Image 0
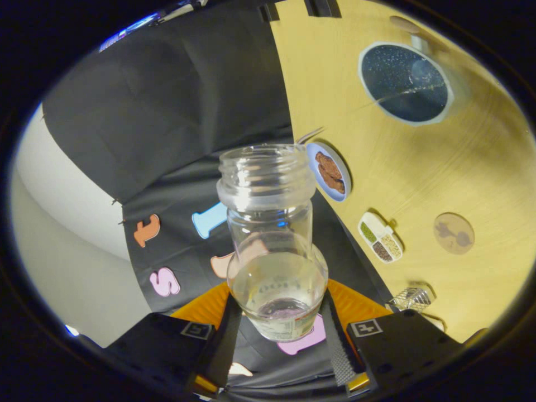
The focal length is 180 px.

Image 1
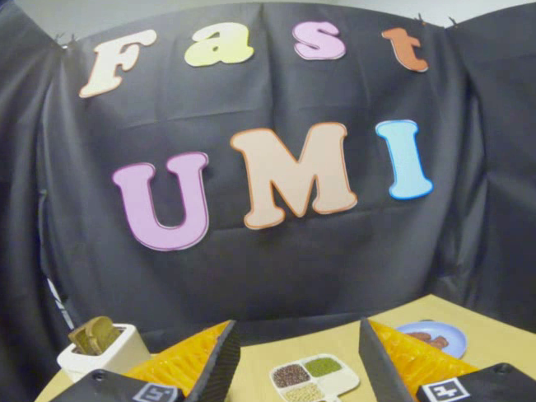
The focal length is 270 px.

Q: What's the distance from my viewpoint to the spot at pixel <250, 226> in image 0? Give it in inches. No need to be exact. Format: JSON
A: {"answer_in": 3}
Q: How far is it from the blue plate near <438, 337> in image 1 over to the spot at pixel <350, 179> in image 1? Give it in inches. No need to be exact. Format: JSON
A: {"answer_in": 22}
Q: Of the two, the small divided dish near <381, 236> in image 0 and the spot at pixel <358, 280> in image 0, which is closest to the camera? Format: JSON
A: {"answer": "small divided dish near <381, 236> in image 0"}
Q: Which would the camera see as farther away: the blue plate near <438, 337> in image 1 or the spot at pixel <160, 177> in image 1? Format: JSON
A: {"answer": "spot at pixel <160, 177> in image 1"}
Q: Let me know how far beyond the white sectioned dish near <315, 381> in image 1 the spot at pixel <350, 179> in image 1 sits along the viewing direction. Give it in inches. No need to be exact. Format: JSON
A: {"answer_in": 16}
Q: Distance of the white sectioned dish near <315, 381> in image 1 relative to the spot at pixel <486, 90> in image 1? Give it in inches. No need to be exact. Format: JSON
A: {"answer_in": 59}
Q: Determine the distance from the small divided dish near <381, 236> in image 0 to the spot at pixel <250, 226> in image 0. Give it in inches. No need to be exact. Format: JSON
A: {"answer_in": 17}
